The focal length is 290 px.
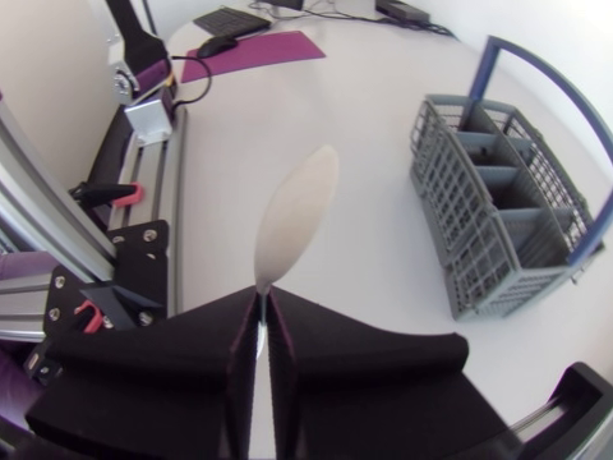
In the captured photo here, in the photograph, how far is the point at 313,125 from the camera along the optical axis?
0.439 m

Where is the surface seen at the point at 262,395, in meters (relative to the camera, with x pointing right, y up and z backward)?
(-0.034, -0.147, -0.226)

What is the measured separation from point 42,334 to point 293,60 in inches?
27.43

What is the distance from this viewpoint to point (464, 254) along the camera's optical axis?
241mm

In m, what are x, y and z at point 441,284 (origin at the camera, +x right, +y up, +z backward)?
(0.146, -0.059, -0.285)

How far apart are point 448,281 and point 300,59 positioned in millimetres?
577

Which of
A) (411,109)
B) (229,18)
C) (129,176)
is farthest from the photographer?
(229,18)

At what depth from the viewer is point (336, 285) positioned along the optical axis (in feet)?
0.948

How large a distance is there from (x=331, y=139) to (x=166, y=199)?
0.249 meters

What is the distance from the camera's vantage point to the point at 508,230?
207 mm

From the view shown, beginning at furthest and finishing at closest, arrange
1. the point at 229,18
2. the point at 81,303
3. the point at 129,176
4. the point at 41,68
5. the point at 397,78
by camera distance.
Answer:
the point at 41,68, the point at 229,18, the point at 397,78, the point at 129,176, the point at 81,303

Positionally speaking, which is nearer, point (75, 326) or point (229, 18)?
point (75, 326)

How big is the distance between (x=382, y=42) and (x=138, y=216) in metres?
0.769

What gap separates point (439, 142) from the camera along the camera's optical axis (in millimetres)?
260

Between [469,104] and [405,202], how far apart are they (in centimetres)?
14.7

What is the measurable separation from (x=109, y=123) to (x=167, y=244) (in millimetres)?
2253

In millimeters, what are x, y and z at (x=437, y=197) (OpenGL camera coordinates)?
(138, 32, -282)

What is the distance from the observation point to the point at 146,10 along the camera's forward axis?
1.753 meters

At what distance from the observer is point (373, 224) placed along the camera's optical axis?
330 mm

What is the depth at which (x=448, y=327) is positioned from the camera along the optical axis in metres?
0.258

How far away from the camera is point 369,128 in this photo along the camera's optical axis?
43.6 cm

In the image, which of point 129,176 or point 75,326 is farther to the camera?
point 129,176

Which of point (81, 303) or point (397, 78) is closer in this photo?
point (81, 303)
